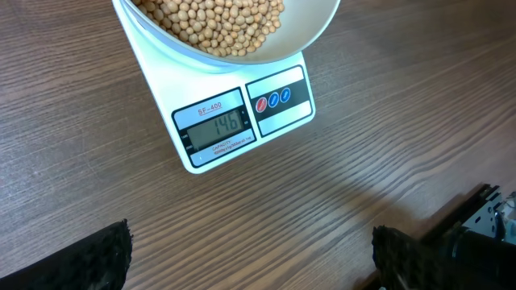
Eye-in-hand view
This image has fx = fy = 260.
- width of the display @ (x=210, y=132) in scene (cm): 2
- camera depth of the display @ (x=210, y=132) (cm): 24
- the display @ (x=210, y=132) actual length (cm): 5
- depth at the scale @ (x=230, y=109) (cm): 24
